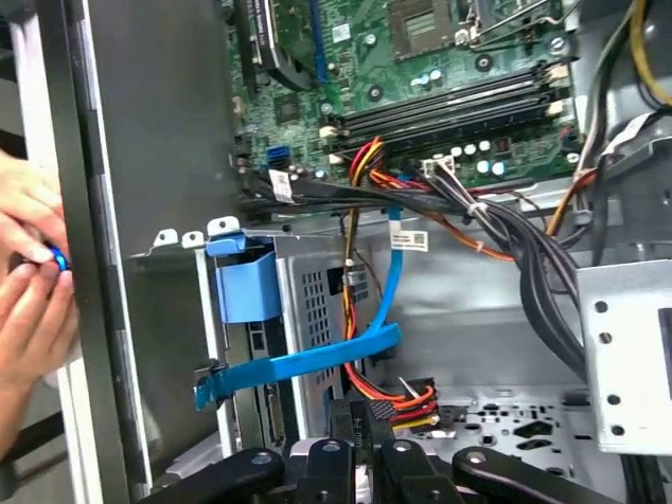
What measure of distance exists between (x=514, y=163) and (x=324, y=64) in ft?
0.507

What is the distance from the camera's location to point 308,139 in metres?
0.326

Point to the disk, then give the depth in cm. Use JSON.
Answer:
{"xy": [245, 283], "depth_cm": 18.7}

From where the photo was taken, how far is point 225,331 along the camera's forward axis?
197 mm

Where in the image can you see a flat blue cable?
(315,364)

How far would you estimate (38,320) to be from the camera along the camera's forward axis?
401 millimetres

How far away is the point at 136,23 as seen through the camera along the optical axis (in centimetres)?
24.8

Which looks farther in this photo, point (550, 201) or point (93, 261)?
point (550, 201)

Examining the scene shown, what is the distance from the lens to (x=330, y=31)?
0.317 m

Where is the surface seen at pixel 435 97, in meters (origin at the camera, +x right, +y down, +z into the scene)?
(0.067, -0.104, 0.283)

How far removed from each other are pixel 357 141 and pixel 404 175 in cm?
5.6

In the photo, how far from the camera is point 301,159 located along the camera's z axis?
32.8 cm

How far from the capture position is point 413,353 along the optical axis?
319 mm

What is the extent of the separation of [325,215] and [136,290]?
16.1 centimetres

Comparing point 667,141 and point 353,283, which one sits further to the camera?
point 353,283

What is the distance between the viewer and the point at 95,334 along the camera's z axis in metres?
0.199

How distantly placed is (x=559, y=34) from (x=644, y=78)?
0.199 ft

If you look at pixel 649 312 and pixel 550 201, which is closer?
pixel 649 312

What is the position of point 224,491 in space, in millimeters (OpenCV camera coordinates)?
(-26, 55, 95)
